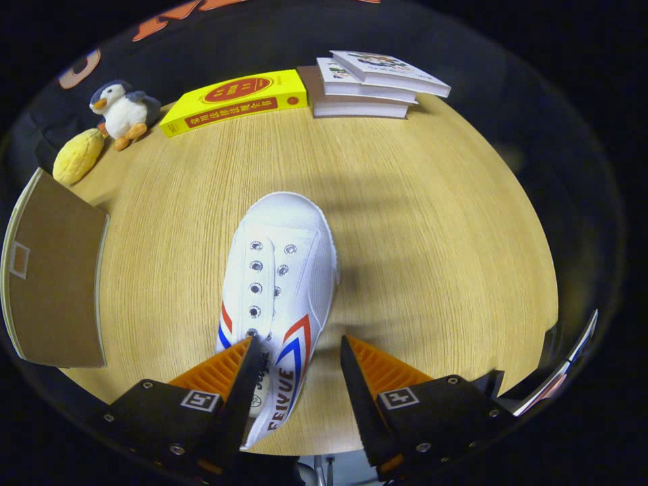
Let me know whether the thick yellow book at 234,101 is farther from the camera than 50 cm.
No.

Quick one: depth of the surface at 352,301? A rough figure will do.
18 cm from the camera.

Less than 35 cm between the lens and the surface at 123,341?
Yes.

